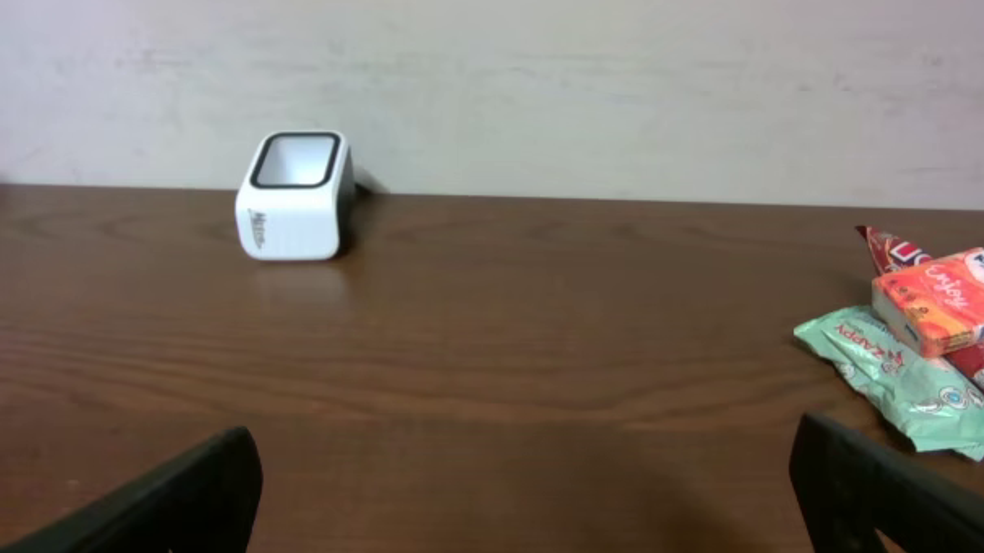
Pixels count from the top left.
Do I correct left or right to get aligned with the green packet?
right
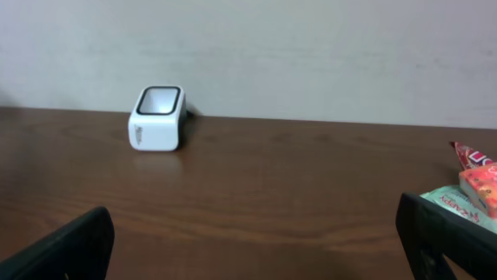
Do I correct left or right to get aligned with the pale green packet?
right
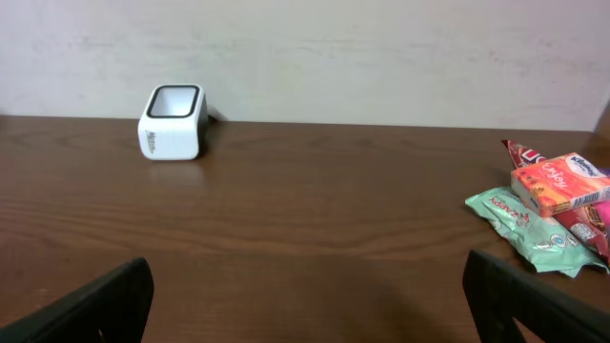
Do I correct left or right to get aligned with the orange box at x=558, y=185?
right
